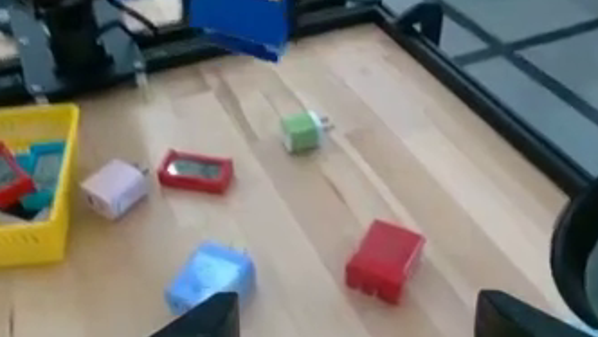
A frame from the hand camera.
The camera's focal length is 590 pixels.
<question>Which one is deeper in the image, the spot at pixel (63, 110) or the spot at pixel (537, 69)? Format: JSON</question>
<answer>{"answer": "spot at pixel (537, 69)"}</answer>
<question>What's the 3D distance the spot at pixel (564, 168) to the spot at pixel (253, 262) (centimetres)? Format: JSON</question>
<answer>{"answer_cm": 30.1}</answer>
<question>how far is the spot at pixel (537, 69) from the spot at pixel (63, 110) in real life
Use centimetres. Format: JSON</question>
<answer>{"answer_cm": 210.3}</answer>
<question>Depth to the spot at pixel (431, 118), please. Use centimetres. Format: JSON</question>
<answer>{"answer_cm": 62.2}</answer>
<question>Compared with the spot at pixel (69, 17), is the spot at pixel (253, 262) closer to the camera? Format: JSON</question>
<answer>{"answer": true}</answer>
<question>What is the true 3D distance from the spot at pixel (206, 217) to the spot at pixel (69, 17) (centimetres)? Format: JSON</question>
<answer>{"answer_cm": 26.8}</answer>
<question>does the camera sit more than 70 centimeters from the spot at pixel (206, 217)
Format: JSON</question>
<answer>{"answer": false}</answer>
